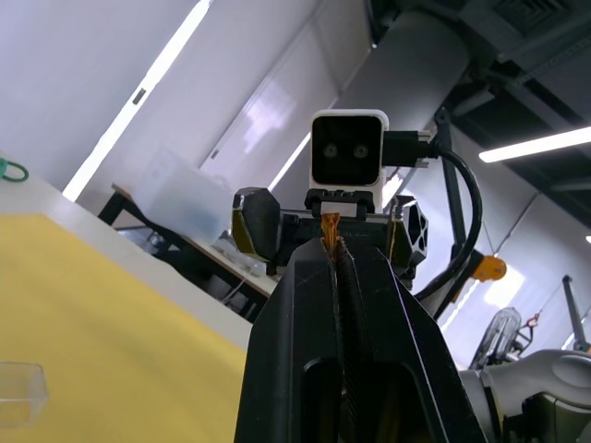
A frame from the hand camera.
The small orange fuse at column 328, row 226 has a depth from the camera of 0.104 metres.
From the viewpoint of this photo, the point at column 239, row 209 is 0.173 metres away.
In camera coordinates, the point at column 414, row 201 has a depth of 0.211 metres.
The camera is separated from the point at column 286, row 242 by 0.207 metres.
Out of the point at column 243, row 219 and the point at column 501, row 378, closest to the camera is the point at column 243, row 219.
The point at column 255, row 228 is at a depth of 0.183 metres.
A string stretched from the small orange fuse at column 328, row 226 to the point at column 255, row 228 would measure 0.085 metres.
